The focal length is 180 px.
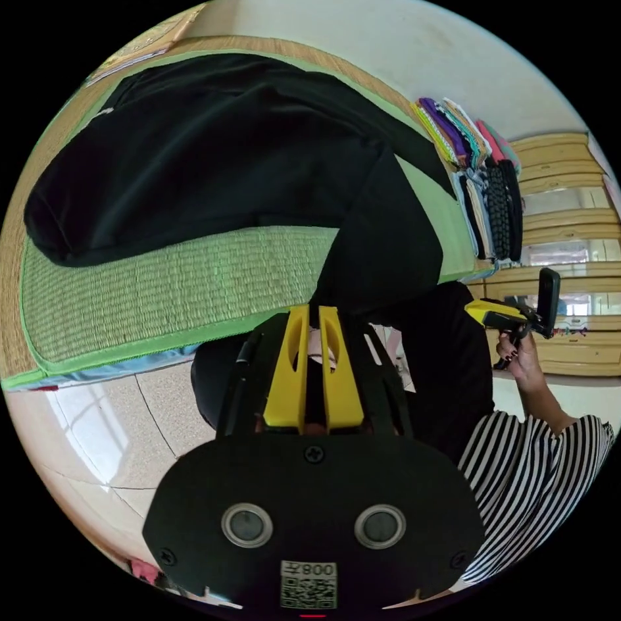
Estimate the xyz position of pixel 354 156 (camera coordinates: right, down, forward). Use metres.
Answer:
(0.071, -0.254, 0.238)

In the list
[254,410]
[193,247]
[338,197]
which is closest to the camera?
[254,410]

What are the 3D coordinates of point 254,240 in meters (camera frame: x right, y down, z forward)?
(-0.061, -0.076, 0.188)

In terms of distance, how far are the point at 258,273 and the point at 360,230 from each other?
0.154 m

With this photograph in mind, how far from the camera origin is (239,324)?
0.598 ft

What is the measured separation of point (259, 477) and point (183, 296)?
6.83 inches

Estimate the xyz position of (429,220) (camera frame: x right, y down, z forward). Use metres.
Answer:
(0.257, -0.198, 0.326)

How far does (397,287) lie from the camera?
0.275 metres

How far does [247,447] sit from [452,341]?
0.470m

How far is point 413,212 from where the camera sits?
0.300m

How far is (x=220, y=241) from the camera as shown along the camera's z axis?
172 mm

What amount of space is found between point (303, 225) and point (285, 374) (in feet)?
0.631

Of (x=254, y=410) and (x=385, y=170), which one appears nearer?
(x=254, y=410)

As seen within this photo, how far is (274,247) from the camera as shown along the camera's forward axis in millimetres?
199

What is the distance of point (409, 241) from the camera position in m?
0.294

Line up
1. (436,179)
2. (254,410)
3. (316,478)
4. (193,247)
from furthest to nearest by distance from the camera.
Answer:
(436,179)
(193,247)
(254,410)
(316,478)

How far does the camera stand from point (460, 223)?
0.481 m

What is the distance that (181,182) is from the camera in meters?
0.129

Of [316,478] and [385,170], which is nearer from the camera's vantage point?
[316,478]

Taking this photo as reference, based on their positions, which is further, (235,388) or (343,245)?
(343,245)

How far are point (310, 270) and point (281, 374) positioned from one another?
0.527 ft

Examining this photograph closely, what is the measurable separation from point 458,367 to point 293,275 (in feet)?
1.306

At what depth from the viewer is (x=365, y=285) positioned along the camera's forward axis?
24.3 cm
